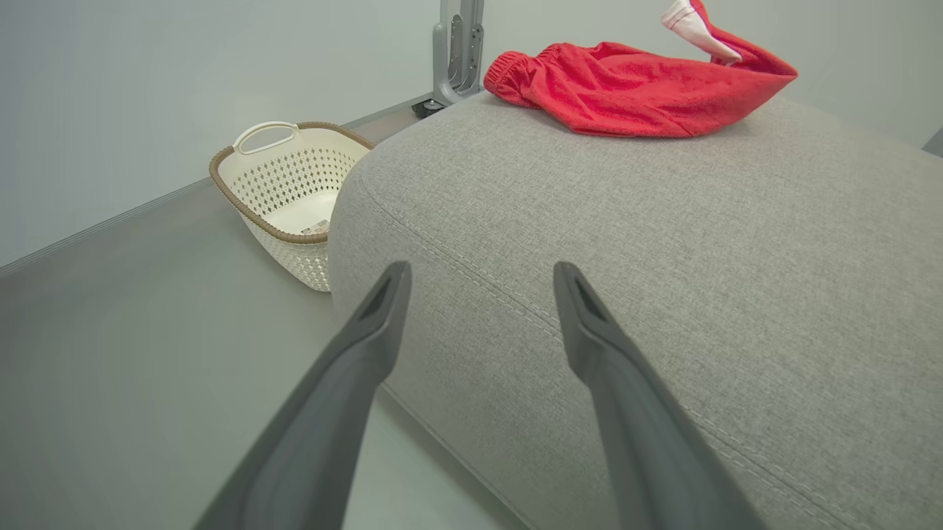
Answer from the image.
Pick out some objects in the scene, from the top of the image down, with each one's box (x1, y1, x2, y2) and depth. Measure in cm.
- red cloth garment: [484, 0, 797, 137]; 31.9 cm
- gray metal stand: [425, 0, 484, 113]; 95.1 cm
- white plastic laundry basket: [210, 122, 373, 292]; 69.8 cm

